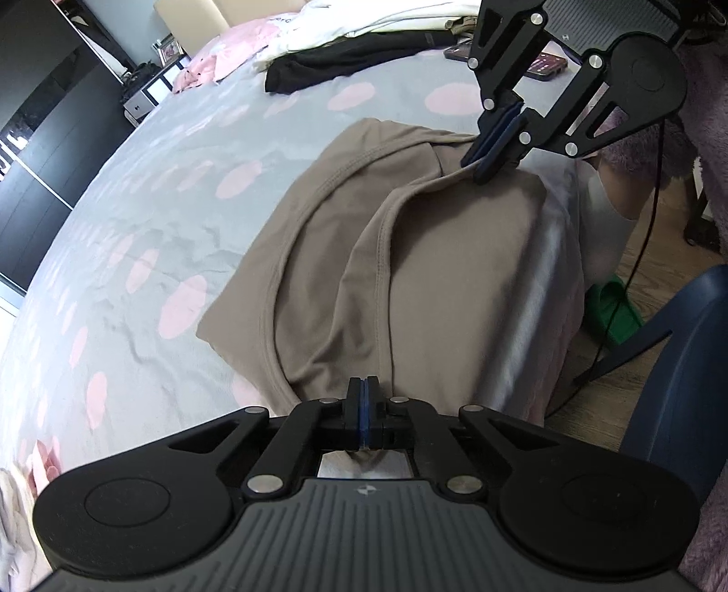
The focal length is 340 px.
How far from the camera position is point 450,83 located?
326 mm

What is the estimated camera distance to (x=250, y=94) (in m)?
0.587

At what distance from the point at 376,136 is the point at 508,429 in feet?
0.729

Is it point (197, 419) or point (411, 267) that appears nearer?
point (411, 267)

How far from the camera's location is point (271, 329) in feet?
0.618

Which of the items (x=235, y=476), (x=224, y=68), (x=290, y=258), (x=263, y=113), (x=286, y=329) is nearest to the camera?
(x=235, y=476)

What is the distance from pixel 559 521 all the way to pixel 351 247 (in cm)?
19.3

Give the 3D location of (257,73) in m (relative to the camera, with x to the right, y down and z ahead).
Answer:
(-0.266, -0.571, 0.668)

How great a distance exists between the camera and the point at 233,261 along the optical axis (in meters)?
0.305

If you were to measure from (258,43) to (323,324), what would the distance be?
1157 millimetres

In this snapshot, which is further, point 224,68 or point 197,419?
point 224,68

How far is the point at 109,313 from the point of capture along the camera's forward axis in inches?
15.02

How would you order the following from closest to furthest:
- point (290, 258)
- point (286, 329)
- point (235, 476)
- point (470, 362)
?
point (235, 476), point (470, 362), point (286, 329), point (290, 258)

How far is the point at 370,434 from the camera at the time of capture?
0.100 m

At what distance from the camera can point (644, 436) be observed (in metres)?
0.148

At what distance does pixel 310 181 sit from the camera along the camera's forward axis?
0.236 metres

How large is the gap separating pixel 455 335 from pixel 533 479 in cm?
12.0

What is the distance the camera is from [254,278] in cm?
21.3

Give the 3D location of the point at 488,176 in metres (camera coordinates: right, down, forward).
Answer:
(0.078, -0.081, 0.195)

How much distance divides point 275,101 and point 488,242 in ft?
1.588

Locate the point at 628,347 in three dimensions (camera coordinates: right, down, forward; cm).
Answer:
(31.4, 5.0, 31.7)

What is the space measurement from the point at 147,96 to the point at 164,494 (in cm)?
206.4

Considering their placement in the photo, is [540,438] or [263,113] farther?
[263,113]
